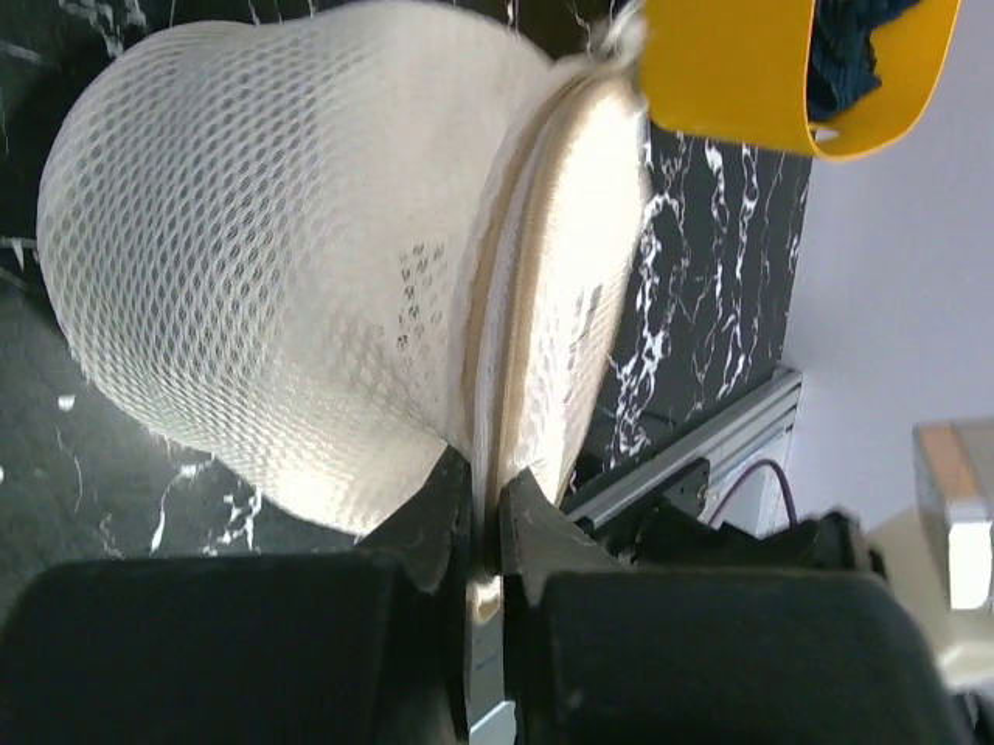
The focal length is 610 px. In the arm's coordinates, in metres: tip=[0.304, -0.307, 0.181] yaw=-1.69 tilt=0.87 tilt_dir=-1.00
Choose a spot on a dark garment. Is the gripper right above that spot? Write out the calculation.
Dark garment: pixel (844, 61)
Where the gripper would land: (237, 318)
Gap right in the image ≈ 0.403 m
Gap up in the image ≈ 0.134 m
Image right, in the arm's axes = (cos(yaw), sin(yaw)) = (cos(-1.69), sin(-1.69)) = (-0.119, -0.993)
Image up, in the arm's axes = (-sin(yaw), cos(yaw)) = (0.993, -0.119)
Move = gap right × image right + gap up × image up = 0.403 × (-0.119, -0.993) + 0.134 × (0.993, -0.119) = (0.085, -0.416) m
Target = tip + move = (0.304, -0.307) + (0.085, -0.416) = (0.389, -0.723) m
Length of the move = √(0.085² + (-0.416)²) = 0.425 m
Lined up (within 0.02 m)? 0.425 ≥ 0.02, so no
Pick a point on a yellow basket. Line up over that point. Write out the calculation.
Yellow basket: pixel (722, 61)
Where the gripper would land: (237, 318)
Gap right in the image ≈ 0.241 m
Gap up in the image ≈ 0.117 m
Image right, in the arm's axes = (cos(yaw), sin(yaw)) = (cos(-1.69), sin(-1.69)) = (-0.119, -0.993)
Image up, in the arm's axes = (-sin(yaw), cos(yaw)) = (0.993, -0.119)
Move = gap right × image right + gap up × image up = 0.241 × (-0.119, -0.993) + 0.117 × (0.993, -0.119) = (0.088, -0.253) m
Target = tip + move = (0.304, -0.307) + (0.088, -0.253) = (0.392, -0.560) m
Length of the move = √(0.088² + (-0.253)²) = 0.268 m
Lined up before moving (within 0.02 m)? 0.268 ≥ 0.02, so no
